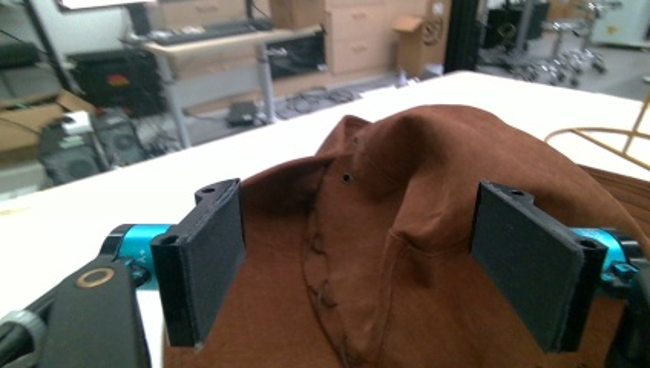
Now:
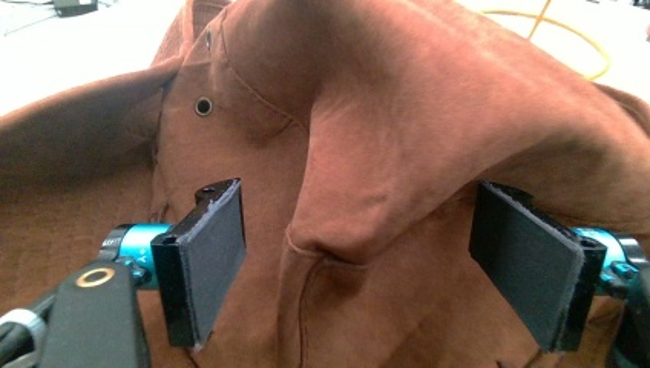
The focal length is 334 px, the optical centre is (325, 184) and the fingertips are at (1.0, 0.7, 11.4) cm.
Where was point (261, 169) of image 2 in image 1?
[377, 215]
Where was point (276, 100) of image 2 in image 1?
[390, 174]
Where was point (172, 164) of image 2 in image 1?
[324, 210]
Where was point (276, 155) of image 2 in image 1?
[387, 208]
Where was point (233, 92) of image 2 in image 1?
[366, 169]
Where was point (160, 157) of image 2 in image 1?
[317, 205]
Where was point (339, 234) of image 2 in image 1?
[415, 229]
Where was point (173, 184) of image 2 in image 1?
[323, 220]
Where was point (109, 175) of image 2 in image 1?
[286, 213]
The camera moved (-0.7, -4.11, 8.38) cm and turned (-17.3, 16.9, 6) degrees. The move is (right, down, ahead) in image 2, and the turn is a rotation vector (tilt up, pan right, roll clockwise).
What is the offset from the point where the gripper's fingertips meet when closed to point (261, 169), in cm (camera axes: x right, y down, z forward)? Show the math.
Match in image 1: (377, 215)
Lens distortion: small
Corrected for the turn = (377, 215) rotated by (17.3, -16.9, -6) degrees = (275, 112)
Disparity in y = 112 - 169 = -57 px
Pixels from centre = 112 - 184 = -72 px
Depth = (focal length * move down - pixels from centre * move ahead) / disparity = (334 * (-4.11) - (-72) * 8.38) / (-57) = (-1372.74 - (-603.36)) / (-57) = -769.38 / (-57) = 13.5 cm
Right of the camera = (x - centre x) * depth / focal length = (261 - 325) * 13.5 / 334 = -2.6 cm
Down from the camera = (y - centre y) * depth / focal length = (169 - 184) * 13.5 / 334 = -0.6 cm
From the fingertips = (right, down, depth) - fingertips = (-2.6, -0.6, 13.5) - (1.0, 0.7, 11.4) = (-3.6, -1.3, 2.1) cm
Between the fingers? no
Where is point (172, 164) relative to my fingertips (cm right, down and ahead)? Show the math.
Match in image 1: (324, 210)
Lens distortion: small
Corrected for the turn = (324, 210) rotated by (17.3, -16.9, -6) degrees = (218, 112)
Disparity in y = 112 - 164 = -52 px
Pixels from centre = 112 - 184 = -72 px
Depth = (focal length * move down - pixels from centre * move ahead) / disparity = (334 * (-4.11) - (-72) * 8.38) / (-52) = (-1372.74 - (-603.36)) / (-52) = -769.38 / (-52) = 14.8 cm
Right of the camera = (x - centre x) * depth / focal length = (172 - 325) * 14.8 / 334 = -6.8 cm
Down from the camera = (y - centre y) * depth / focal length = (164 - 184) * 14.8 / 334 = -0.9 cm
From the fingertips = (right, down, depth) - fingertips = (-6.8, -0.9, 14.8) - (1.0, 0.7, 11.4) = (-7.8, -1.6, 3.4) cm
Between the fingers? no
